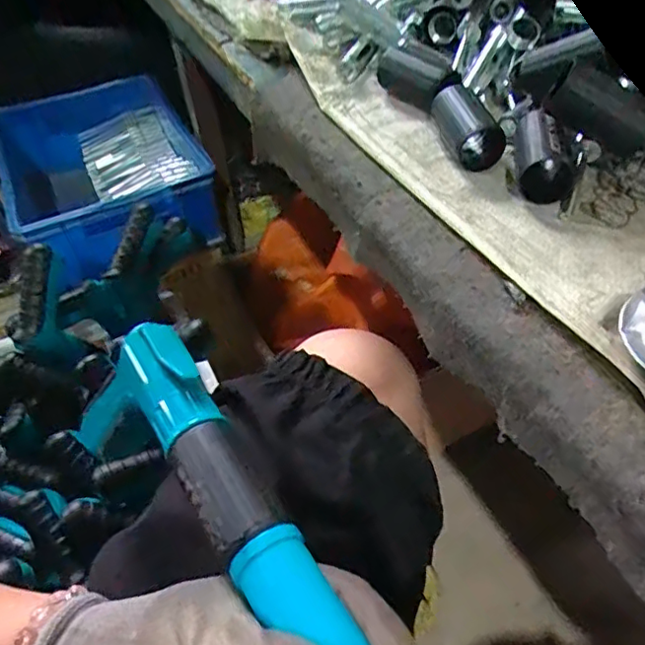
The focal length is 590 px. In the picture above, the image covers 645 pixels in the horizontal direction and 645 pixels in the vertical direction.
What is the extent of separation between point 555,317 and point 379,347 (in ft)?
0.52

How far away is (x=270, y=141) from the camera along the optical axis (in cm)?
50.9

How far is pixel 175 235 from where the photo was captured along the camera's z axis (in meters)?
0.72

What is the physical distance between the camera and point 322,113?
461 mm

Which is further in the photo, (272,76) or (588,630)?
(588,630)

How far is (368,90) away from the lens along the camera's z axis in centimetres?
48.1

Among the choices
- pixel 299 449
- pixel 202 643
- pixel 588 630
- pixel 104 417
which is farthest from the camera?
pixel 588 630

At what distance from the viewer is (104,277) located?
2.202ft

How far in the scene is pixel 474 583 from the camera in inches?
29.17

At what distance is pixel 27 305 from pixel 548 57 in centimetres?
55.0

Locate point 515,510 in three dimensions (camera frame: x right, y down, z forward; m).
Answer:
(0.245, 0.238, 0.748)

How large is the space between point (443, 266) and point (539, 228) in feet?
0.23

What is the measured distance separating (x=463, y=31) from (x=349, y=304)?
1.153ft

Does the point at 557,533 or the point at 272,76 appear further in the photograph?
the point at 557,533

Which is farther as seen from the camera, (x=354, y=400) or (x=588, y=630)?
(x=588, y=630)

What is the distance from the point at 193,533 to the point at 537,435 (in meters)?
0.21

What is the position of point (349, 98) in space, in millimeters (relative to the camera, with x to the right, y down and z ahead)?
(22, -182, 478)

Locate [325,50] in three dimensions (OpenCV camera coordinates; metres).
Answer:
(0.003, -0.234, 0.507)

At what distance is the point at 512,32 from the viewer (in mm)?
450

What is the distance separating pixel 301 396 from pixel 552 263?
0.588ft

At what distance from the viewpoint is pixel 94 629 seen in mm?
234

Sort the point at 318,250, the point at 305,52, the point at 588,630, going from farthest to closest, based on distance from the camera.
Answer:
the point at 318,250, the point at 588,630, the point at 305,52

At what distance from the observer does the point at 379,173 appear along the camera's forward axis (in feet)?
1.32
